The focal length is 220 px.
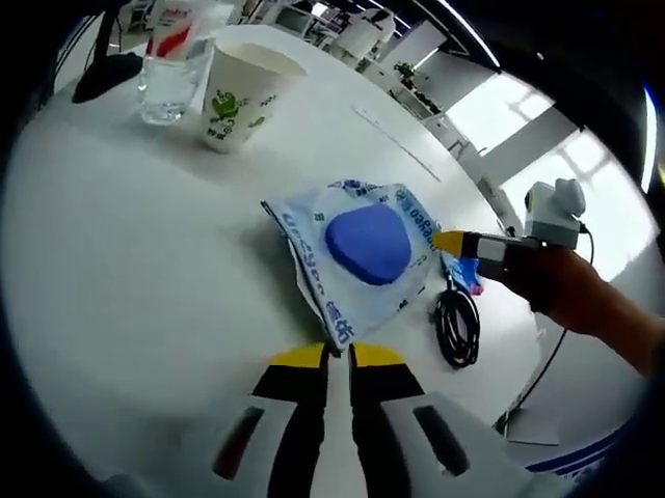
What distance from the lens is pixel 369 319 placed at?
6.04 inches

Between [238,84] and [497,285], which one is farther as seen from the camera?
[497,285]

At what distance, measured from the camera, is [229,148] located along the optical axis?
0.144m

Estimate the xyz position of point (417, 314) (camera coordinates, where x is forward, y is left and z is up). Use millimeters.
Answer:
(202, -77, -68)

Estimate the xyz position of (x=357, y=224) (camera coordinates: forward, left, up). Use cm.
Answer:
(18.9, -1.6, 2.0)

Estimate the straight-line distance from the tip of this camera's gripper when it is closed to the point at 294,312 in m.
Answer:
0.028

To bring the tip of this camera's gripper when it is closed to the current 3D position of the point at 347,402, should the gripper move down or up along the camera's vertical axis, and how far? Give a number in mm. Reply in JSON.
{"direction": "down", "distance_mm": 53}

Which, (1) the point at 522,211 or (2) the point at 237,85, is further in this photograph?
(1) the point at 522,211

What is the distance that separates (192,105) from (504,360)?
655mm

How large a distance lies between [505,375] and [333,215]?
0.482 m

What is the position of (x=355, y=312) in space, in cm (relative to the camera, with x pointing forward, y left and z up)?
(15.0, -1.1, -4.6)

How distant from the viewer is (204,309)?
98mm

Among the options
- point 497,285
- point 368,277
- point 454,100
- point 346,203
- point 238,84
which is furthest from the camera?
point 454,100

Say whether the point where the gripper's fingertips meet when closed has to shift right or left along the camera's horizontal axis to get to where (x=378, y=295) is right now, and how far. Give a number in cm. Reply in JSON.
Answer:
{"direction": "right", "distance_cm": 3.4}

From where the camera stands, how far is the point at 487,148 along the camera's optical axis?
2.518 meters

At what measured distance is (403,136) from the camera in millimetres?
501

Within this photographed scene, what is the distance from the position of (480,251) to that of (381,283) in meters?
0.114

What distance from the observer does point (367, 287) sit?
17.0cm

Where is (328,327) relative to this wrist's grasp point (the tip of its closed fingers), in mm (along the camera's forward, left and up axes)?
(-1, 4, 3)

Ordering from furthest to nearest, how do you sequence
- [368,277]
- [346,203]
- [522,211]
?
1. [522,211]
2. [346,203]
3. [368,277]

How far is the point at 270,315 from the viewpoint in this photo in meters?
0.120

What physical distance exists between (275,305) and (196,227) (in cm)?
6.9

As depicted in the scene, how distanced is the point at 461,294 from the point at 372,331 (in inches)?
7.04

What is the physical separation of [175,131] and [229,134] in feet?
0.192

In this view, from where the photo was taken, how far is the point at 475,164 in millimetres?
1338

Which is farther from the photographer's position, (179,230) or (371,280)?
(371,280)

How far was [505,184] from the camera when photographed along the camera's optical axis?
2208 millimetres
